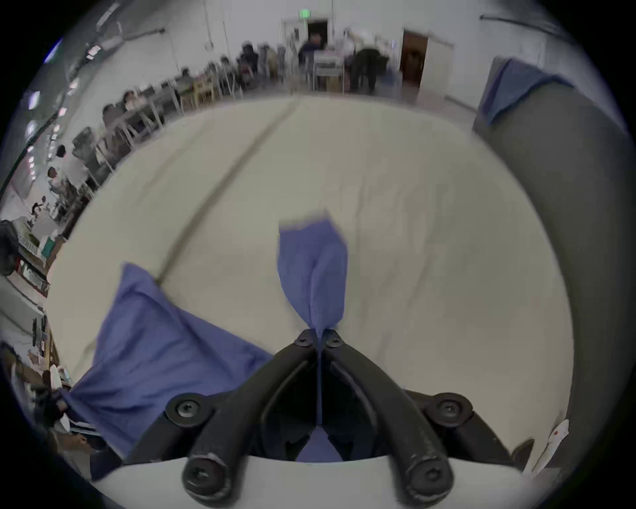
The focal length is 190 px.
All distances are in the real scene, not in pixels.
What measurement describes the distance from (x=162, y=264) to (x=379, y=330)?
0.378 meters

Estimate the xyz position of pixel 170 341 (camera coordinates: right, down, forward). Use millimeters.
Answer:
(-220, 129, 204)

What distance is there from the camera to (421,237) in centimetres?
28.8

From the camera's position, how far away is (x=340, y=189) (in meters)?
0.346

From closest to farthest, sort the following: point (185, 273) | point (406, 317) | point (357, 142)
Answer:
1. point (406, 317)
2. point (185, 273)
3. point (357, 142)

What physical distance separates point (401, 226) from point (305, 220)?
16.5cm

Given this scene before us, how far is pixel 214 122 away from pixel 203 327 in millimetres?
872

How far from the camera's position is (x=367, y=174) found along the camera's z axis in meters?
0.371

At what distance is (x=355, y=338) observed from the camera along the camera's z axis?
0.711 ft

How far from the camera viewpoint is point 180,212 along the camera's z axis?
1.101 ft

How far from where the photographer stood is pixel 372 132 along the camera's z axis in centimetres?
49.1

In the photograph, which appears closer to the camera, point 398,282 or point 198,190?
point 398,282

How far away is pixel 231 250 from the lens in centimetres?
28.4

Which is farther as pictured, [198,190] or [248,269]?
[198,190]

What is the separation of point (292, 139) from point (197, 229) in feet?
1.162

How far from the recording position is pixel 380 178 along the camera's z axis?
1.199 ft

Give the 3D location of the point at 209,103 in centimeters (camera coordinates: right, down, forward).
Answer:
(-275.9, -384.5, 322.9)

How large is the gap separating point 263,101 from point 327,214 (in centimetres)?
91.9

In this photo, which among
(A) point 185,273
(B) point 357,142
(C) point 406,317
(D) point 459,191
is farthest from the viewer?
(B) point 357,142

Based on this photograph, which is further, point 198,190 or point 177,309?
point 198,190

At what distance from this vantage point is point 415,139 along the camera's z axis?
48.7 cm

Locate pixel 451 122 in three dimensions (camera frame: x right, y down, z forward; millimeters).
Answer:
(719, -711, 677)

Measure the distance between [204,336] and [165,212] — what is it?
31.9 cm
